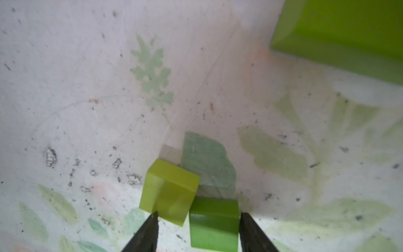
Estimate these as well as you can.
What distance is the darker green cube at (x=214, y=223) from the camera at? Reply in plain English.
It's about 0.086 m away.
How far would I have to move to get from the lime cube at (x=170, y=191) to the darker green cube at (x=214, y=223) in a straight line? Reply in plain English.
Roughly 0.032 m.
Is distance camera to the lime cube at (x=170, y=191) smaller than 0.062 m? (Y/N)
N
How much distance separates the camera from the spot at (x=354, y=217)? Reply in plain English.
Close to 0.086 m.
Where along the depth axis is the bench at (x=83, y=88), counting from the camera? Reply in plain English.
Approximately 0.092 m.
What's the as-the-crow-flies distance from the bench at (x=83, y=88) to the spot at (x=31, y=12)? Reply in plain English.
Roughly 0.042 m.
